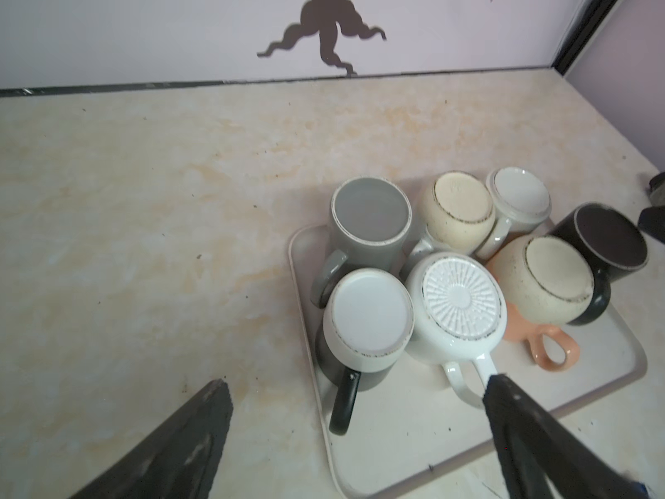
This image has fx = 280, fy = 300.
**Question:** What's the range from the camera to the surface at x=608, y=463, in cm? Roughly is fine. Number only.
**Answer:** 26

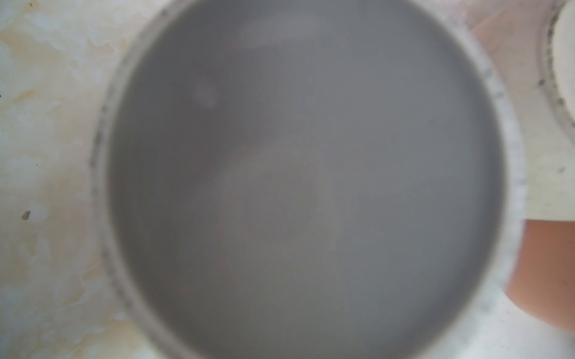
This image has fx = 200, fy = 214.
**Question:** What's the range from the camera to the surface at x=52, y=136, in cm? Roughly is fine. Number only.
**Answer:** 15

